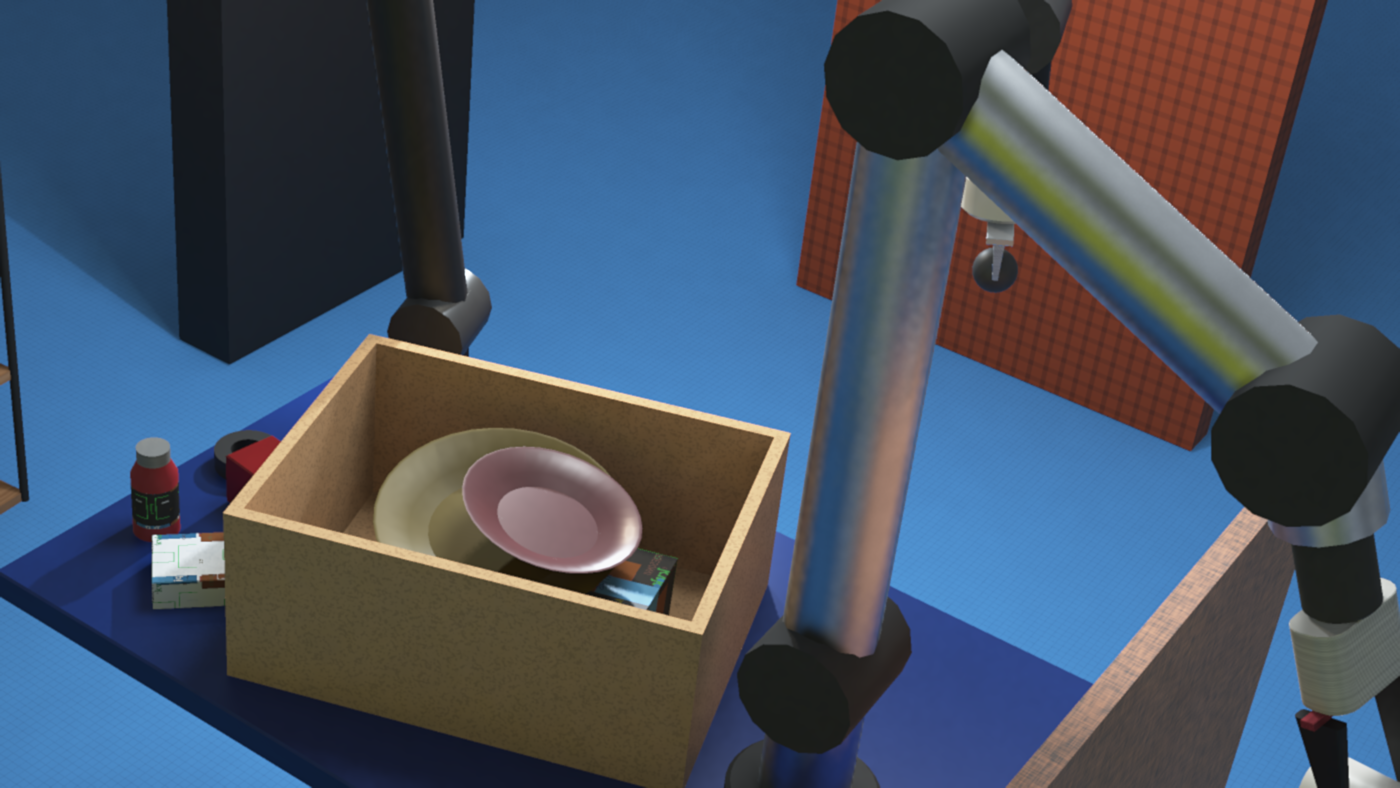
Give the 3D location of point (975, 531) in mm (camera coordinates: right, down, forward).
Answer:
(418, 209, 3222)

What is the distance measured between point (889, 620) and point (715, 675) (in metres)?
0.199

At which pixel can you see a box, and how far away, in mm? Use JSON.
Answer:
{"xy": [188, 570], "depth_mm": 1855}

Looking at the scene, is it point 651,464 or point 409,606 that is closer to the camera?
point 409,606

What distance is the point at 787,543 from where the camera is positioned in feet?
6.652

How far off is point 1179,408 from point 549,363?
1031 millimetres

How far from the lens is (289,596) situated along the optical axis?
1726mm

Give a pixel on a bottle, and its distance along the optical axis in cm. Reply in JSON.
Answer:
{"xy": [154, 490], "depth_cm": 190.0}

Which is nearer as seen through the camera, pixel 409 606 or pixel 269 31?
pixel 409 606

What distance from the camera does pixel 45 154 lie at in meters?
3.927

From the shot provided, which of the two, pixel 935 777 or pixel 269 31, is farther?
pixel 269 31

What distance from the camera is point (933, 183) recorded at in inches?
53.80

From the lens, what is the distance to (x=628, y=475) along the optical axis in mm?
1935

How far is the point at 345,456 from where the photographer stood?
6.309ft

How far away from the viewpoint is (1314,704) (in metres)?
1.368

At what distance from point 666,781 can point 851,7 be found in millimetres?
2027

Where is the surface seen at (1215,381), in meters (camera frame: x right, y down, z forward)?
(0.316, -0.008, 1.302)

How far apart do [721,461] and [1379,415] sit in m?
0.738

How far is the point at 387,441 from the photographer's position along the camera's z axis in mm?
1990
